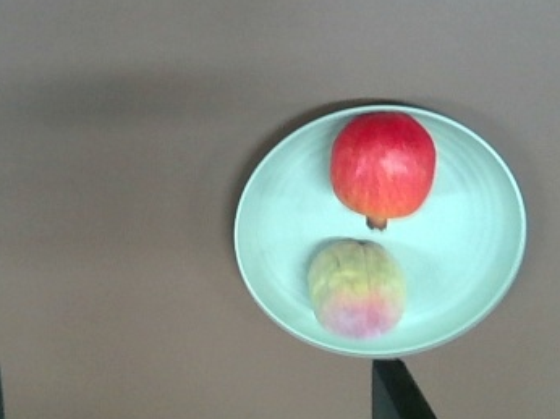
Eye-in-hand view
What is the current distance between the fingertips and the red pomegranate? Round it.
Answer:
29 centimeters
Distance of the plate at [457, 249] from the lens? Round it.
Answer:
51 centimeters
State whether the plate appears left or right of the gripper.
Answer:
Right
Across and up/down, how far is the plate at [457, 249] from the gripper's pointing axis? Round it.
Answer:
Right by 20 centimeters / down by 7 centimeters
